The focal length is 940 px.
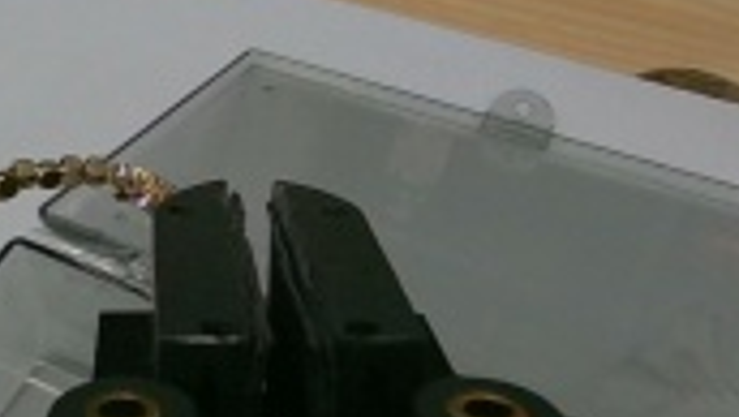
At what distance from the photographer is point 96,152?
11.47 inches

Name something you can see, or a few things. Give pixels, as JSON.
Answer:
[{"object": "clear box", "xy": [642, 311]}]

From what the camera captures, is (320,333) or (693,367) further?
(693,367)

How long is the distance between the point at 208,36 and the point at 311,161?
0.076 meters

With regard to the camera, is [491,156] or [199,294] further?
[491,156]

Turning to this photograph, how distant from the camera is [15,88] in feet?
1.019

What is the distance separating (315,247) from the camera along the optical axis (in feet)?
0.293

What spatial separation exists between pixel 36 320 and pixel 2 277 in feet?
0.080

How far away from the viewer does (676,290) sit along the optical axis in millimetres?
262

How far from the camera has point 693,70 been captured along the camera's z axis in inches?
14.31

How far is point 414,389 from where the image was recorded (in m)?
0.077

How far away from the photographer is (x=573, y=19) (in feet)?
1.253

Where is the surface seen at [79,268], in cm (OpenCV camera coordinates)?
(-6.7, 1.4, 20.8)

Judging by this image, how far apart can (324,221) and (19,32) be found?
27.5cm

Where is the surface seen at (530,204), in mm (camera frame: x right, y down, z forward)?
(44, -1, 283)

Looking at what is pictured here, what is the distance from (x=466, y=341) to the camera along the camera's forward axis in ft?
0.811

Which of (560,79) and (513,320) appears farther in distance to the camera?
(560,79)

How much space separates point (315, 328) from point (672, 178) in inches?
9.08
